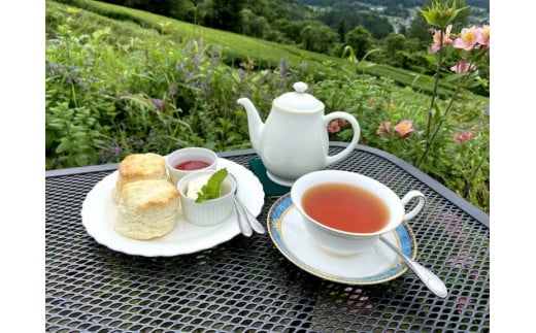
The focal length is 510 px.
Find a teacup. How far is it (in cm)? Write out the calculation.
Pixel: (349, 209)
Edges: (293, 203), (414, 215)
Span in the image = sqrt((414 - 293)^2 + (215 - 203)^2) = 122 px
Real span ≈ 13.6 cm
Distance from the camera = focal length * real span / span in the image = 510 * 13.6 / 122 = 56.9 cm
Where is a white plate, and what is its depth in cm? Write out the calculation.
Pixel: (182, 230)
Edges: (86, 228), (261, 207)
Span in the image = sqrt((261 - 86)^2 + (228 - 207)^2) = 176 px
Real span ≈ 20.4 cm
Distance from the camera = focal length * real span / span in the image = 510 * 20.4 / 176 = 59.1 cm
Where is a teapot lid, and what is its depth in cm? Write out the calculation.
Pixel: (298, 100)
Edges: (275, 99), (323, 103)
Span in the image = sqrt((323 - 275)^2 + (103 - 99)^2) = 48 px
Real span ≈ 6.3 cm
Distance from the camera = focal length * real span / span in the image = 510 * 6.3 / 48 = 66.9 cm
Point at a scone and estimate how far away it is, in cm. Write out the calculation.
Pixel: (147, 209)
Edges: (118, 232), (175, 188)
Span in the image = sqrt((175 - 118)^2 + (232 - 188)^2) = 72 px
Real span ≈ 8.2 cm
Distance from the camera = focal length * real span / span in the image = 510 * 8.2 / 72 = 58.1 cm
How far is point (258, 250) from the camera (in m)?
0.583
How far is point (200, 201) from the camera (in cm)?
58.2
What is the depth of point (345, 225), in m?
0.552
